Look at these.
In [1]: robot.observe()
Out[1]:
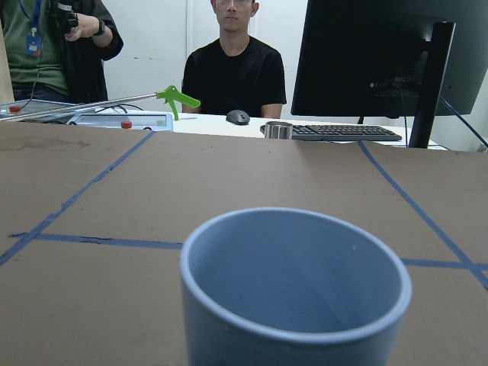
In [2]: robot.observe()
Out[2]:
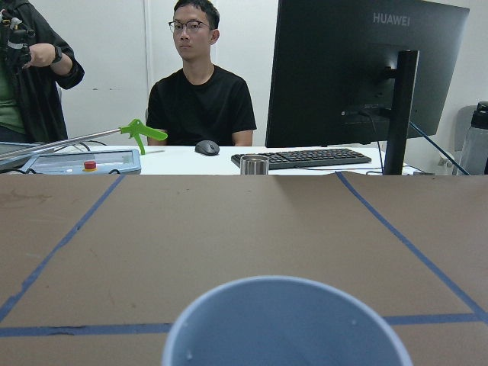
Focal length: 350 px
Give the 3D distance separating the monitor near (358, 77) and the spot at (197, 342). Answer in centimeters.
around 70.0 centimeters
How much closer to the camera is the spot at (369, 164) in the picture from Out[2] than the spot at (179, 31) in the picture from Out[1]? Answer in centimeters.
128.3 centimeters
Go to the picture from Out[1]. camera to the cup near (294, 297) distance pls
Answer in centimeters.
around 16.8 centimeters
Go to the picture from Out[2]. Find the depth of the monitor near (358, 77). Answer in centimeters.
around 75.1 centimeters
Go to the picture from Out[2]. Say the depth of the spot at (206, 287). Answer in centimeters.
around 32.7 centimeters
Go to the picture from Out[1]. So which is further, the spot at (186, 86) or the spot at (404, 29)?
the spot at (186, 86)
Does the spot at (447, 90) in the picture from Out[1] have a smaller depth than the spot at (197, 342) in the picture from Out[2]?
no
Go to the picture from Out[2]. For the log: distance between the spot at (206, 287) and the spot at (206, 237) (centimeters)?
around 10.0 centimeters
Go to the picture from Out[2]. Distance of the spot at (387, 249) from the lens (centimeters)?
around 40.4 centimeters
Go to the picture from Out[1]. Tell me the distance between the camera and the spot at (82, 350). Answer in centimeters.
around 20.9 centimeters
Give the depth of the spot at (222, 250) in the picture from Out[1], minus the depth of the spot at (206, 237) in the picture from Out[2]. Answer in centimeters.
-26.9 centimeters
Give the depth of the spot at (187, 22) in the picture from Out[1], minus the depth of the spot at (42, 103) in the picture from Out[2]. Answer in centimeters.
81.9 centimeters
